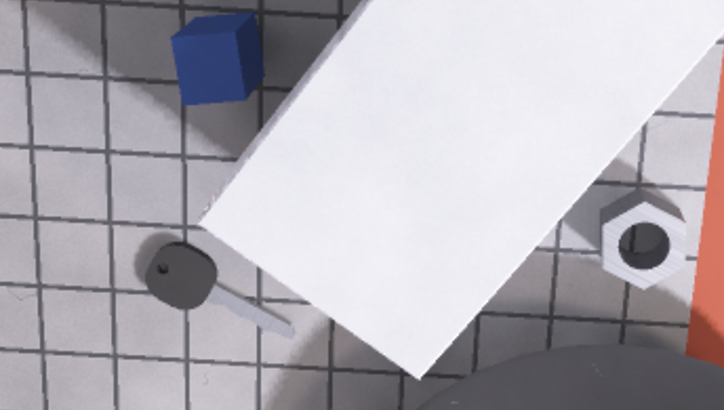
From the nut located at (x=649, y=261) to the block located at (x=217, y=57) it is 148 mm.
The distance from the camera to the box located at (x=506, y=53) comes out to 302 mm.
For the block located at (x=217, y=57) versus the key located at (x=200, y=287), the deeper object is the key.
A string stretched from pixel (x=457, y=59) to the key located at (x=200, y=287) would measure 134 mm.
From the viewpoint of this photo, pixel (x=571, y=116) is 306 mm away.
